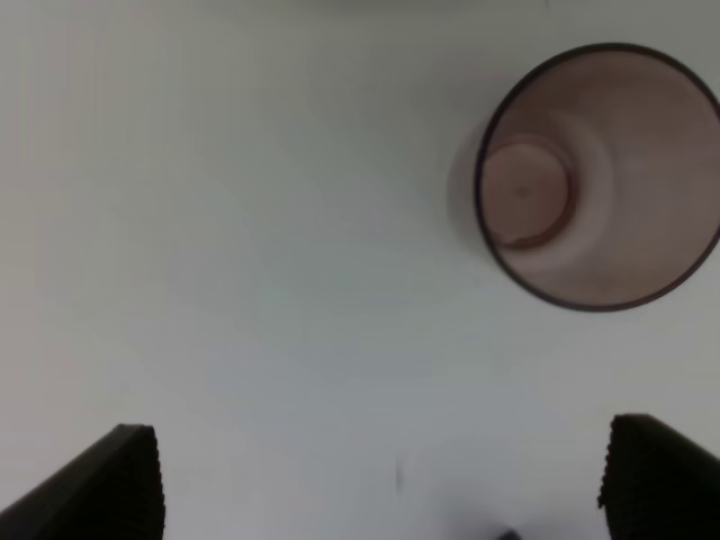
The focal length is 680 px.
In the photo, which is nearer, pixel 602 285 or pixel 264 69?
pixel 602 285

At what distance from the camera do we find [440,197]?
0.28 metres

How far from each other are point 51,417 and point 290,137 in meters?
0.15

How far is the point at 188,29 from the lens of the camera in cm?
27.6

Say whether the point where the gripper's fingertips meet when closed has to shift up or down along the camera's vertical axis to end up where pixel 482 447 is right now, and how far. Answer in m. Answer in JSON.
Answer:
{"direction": "down", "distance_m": 0.043}

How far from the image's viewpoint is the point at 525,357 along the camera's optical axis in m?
0.29

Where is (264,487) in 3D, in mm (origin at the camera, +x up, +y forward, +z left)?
(-90, 289, 43)

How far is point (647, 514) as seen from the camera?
0.350 ft

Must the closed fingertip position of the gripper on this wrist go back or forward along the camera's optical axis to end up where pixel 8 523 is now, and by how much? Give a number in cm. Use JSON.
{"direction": "back", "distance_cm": 3.7}

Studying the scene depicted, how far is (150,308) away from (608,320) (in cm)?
19.0

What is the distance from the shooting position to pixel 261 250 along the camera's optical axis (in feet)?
0.93

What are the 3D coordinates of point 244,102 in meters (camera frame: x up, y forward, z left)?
(0.070, 0.278, 0.049)

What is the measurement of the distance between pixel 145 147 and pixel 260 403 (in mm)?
115

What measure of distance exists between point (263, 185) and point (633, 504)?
0.668 ft

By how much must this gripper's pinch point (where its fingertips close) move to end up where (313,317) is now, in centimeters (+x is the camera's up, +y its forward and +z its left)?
(1.2, 16.1, 2.5)

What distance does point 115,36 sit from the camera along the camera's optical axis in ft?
0.91

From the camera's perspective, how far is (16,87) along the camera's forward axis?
277 millimetres

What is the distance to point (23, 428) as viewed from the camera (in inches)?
11.27

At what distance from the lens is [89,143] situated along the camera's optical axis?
0.914 feet

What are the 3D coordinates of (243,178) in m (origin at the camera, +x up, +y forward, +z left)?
(0.039, 0.280, 0.050)

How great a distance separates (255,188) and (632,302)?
0.15 metres

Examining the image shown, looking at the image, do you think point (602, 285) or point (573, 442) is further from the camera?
point (573, 442)

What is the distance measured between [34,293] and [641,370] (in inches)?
9.95

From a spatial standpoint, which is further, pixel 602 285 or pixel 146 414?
pixel 146 414

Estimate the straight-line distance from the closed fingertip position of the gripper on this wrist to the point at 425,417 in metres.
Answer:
0.17
